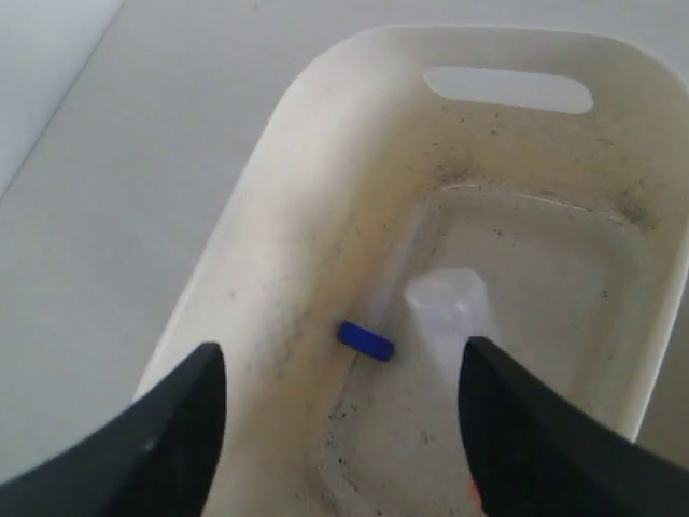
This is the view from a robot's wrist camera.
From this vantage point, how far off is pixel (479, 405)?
106 mm

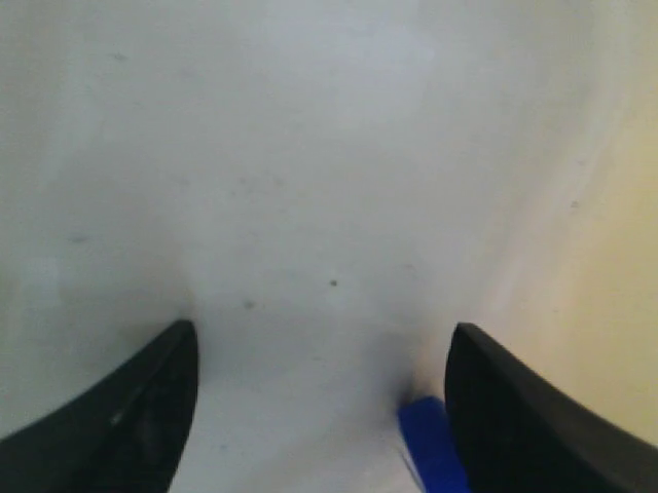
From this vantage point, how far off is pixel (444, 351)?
134 mm

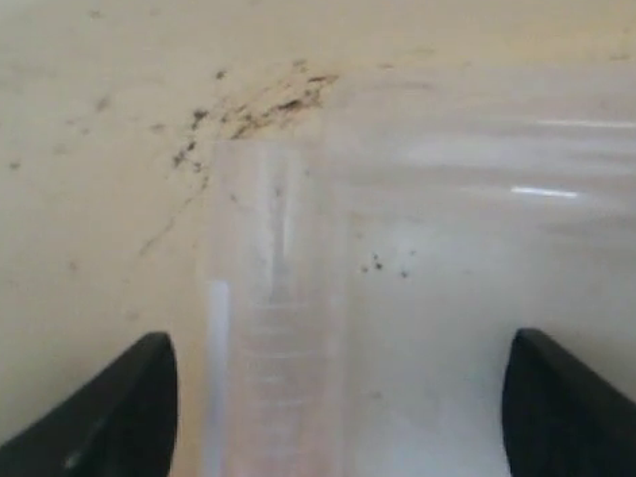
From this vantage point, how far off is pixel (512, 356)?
114 mm

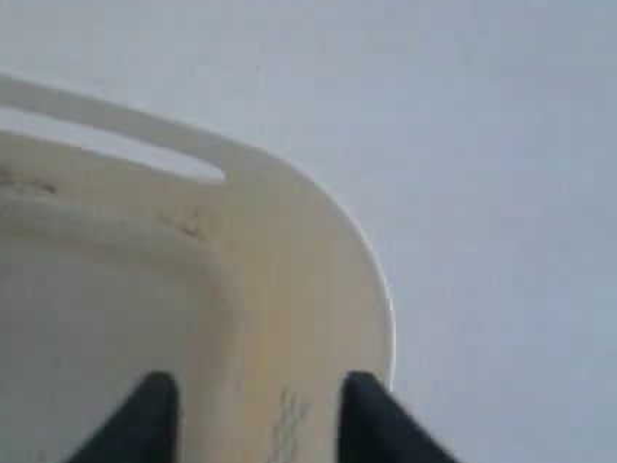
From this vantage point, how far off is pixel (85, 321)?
297 mm

